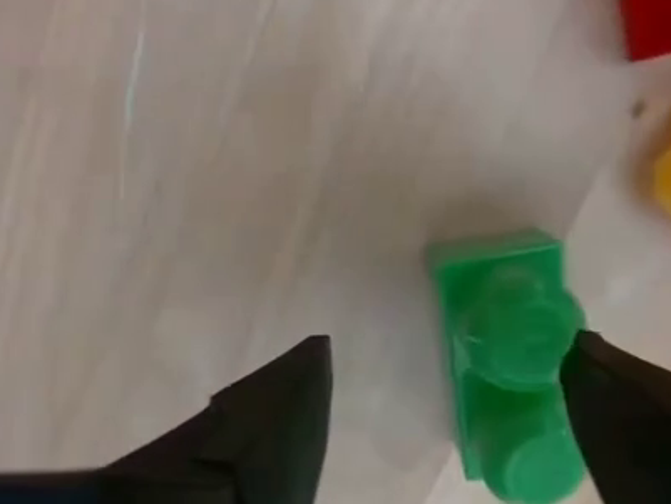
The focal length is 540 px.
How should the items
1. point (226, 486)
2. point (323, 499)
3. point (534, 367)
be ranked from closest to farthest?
point (226, 486), point (534, 367), point (323, 499)

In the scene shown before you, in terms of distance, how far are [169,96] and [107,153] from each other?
2.3cm

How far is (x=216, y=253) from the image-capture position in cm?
16.2

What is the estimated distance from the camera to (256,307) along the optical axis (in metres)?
0.165

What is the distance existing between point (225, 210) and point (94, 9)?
61 millimetres

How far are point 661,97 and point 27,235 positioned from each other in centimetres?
18.6

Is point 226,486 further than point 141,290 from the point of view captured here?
No

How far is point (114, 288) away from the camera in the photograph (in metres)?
0.164

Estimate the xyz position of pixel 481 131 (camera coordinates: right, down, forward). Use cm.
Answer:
(4.2, -3.5, 15.3)

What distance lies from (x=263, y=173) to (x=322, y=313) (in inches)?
1.77

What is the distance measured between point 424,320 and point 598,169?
0.228 feet

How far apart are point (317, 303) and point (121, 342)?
59mm

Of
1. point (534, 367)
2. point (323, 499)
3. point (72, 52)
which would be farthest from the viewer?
point (323, 499)

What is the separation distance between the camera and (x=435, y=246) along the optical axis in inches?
6.20

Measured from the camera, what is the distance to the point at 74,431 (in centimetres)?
17.5

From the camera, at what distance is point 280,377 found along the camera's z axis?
0.083 metres

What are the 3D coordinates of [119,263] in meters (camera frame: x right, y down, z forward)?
(-0.062, 0.003, 0.163)

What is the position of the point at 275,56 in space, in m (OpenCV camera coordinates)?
(-0.016, -0.053, 0.149)

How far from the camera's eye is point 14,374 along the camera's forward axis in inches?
6.72

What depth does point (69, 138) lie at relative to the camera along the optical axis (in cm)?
15.5

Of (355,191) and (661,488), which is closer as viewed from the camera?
(661,488)

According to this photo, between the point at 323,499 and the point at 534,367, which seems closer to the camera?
the point at 534,367

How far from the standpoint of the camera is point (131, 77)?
0.151m
